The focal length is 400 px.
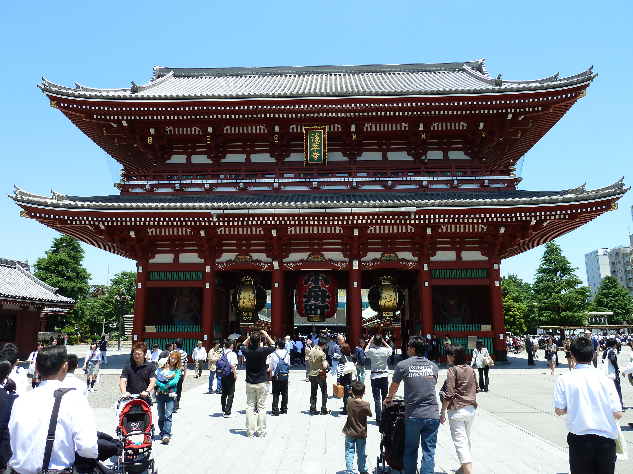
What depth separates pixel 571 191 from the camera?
17344 millimetres

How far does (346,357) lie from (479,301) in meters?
12.2

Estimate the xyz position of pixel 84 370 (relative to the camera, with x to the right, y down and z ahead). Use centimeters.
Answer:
(-933, 537, 1617)

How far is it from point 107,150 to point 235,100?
864cm

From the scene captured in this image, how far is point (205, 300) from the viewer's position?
59.6ft

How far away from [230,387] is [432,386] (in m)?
5.72

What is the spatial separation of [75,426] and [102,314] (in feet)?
180

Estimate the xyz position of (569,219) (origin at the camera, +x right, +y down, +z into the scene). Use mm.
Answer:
(10774, -752, 17156)

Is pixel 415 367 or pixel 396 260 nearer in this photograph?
pixel 415 367

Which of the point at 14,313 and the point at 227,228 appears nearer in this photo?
the point at 227,228

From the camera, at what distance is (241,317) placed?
21.2m

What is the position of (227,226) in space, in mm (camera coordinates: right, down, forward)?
(-3976, -468, 17906)

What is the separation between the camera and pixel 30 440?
350cm

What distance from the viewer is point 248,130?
1953cm

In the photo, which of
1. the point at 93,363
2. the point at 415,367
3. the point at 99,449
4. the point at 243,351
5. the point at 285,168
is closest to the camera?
the point at 99,449

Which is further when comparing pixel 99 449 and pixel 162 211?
pixel 162 211

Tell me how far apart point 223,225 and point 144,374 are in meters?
10.9

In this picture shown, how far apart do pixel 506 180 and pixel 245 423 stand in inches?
626

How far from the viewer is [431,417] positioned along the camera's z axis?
522 centimetres

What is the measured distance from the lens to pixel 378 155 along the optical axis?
2017cm

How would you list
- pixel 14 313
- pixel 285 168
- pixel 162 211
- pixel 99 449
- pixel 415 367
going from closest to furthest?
1. pixel 99 449
2. pixel 415 367
3. pixel 162 211
4. pixel 285 168
5. pixel 14 313

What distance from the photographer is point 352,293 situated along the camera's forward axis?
18344 mm

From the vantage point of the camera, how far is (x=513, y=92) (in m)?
17.3
